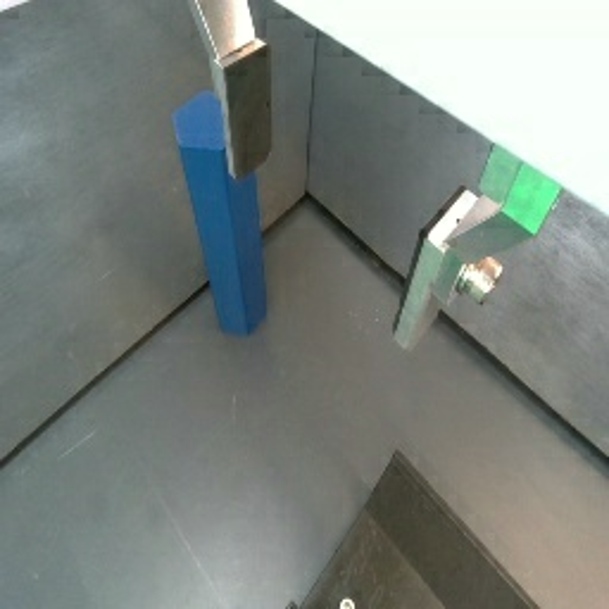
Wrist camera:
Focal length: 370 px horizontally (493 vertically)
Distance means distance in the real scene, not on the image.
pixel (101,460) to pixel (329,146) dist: 12.0 in
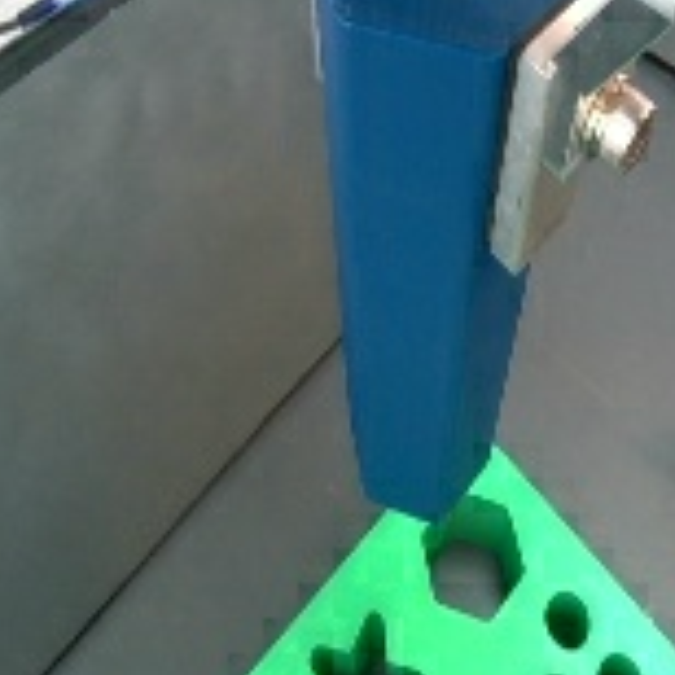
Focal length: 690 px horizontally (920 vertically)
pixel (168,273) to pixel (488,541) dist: 8.7 in
